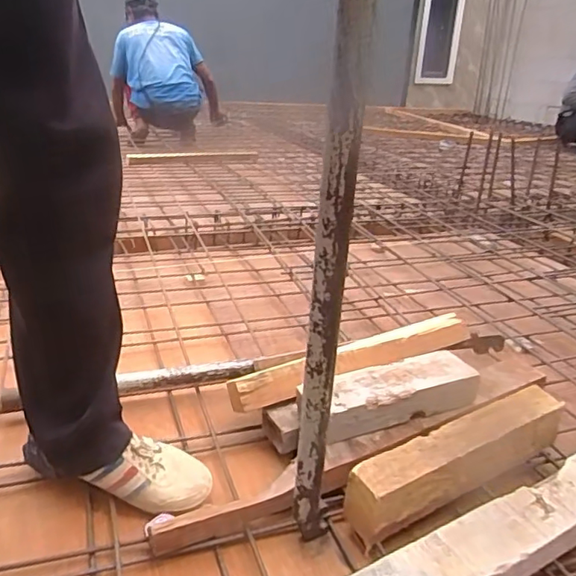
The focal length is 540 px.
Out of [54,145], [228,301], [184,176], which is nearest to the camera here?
[54,145]

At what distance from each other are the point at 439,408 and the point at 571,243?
4.802 ft

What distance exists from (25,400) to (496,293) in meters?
1.185

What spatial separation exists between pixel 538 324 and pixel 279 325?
57.7 cm

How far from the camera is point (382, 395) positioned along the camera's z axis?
757mm

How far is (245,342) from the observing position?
1.082 meters

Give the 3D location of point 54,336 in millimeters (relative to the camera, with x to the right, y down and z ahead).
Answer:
(-264, 53, 591)

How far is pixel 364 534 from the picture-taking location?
659 mm

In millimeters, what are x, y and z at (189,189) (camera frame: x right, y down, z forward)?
(-421, -418, 2210)

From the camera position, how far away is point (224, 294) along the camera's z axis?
1.228 metres

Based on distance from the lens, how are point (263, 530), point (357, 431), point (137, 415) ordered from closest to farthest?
point (263, 530) < point (357, 431) < point (137, 415)

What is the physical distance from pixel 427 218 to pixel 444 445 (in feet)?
4.896

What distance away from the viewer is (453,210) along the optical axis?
218.9cm

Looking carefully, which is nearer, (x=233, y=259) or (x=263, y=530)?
(x=263, y=530)

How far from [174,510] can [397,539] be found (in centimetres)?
27.5

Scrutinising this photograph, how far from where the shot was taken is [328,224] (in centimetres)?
46.8

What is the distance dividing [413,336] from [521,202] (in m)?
1.760

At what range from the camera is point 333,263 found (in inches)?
19.03

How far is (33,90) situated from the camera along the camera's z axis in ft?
1.564

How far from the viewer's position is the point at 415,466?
668 millimetres

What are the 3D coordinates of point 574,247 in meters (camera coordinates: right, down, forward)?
(1.006, -0.154, 1.985)

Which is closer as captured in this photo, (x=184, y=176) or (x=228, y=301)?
(x=228, y=301)

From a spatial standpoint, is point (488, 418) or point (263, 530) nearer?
point (263, 530)
